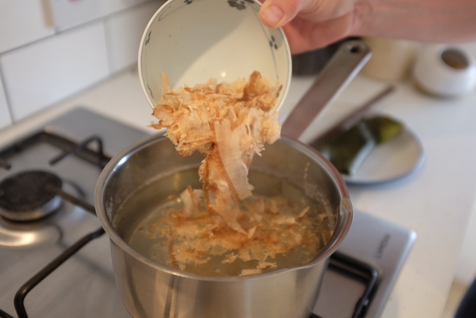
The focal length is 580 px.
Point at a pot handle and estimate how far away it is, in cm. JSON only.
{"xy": [327, 85], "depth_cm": 51.1}
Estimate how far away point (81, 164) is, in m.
0.549
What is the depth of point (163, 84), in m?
0.455
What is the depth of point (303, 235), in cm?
46.2
